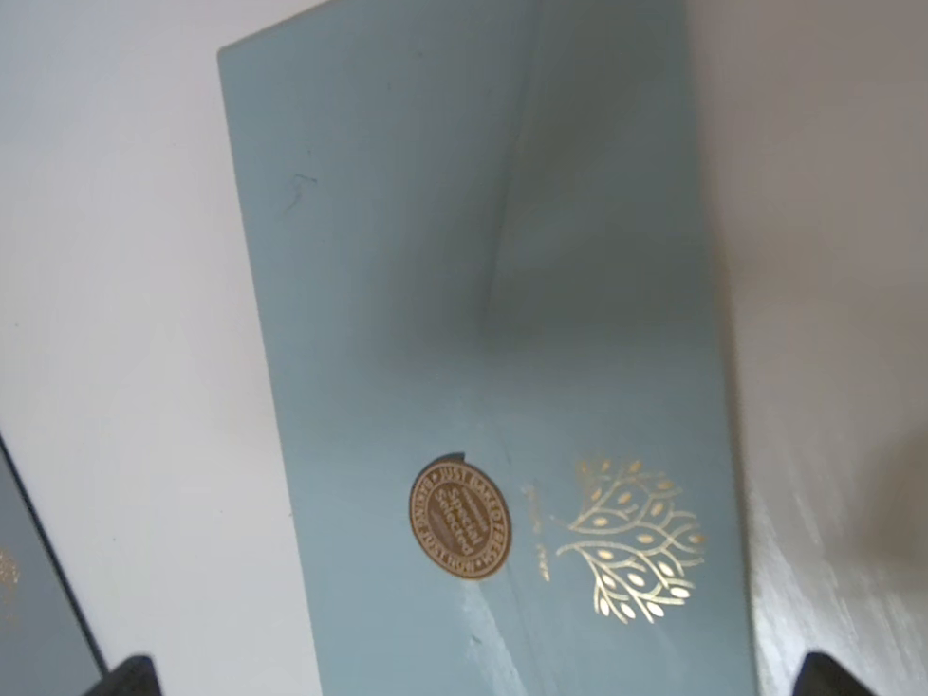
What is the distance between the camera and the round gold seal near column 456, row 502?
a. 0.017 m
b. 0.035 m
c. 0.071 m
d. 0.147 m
d. 0.147 m
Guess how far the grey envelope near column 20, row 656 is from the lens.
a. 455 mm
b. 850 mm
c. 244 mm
c. 244 mm
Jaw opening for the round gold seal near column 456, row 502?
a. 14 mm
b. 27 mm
b. 27 mm
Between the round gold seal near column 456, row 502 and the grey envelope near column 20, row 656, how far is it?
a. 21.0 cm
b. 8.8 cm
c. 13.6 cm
a. 21.0 cm
